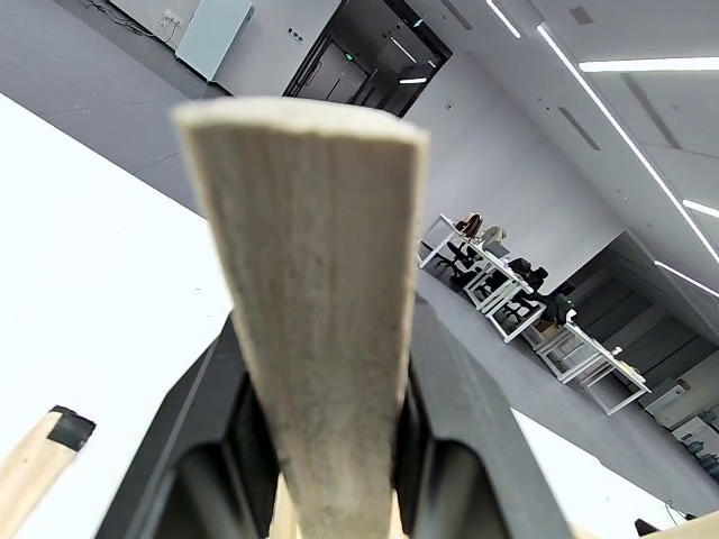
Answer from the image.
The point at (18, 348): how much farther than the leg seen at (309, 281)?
15.3 centimetres.
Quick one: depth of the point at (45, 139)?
35.9 centimetres.
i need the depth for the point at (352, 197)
4.5 centimetres.
